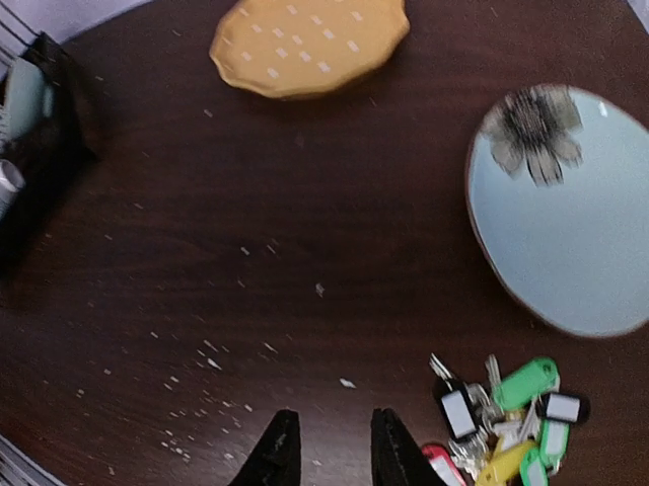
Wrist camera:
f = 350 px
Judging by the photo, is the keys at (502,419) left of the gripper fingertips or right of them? right
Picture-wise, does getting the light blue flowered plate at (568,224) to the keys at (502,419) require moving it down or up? down
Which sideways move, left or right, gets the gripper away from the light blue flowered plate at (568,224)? left
